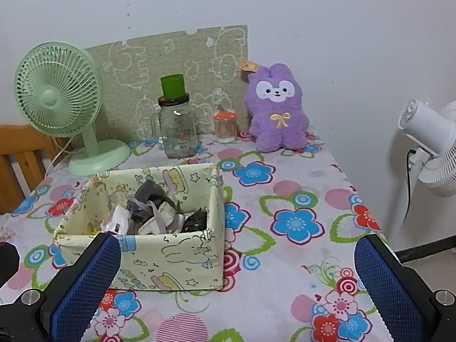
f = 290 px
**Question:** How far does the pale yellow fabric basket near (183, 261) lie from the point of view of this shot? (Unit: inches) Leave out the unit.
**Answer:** 11.3

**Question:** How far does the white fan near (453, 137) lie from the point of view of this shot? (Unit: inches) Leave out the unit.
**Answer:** 23.2

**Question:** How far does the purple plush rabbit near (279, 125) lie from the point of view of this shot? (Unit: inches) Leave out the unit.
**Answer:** 24.7

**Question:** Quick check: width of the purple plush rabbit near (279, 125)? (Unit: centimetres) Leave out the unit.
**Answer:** 12.2

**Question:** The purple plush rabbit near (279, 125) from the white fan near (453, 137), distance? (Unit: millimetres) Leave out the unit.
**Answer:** 476

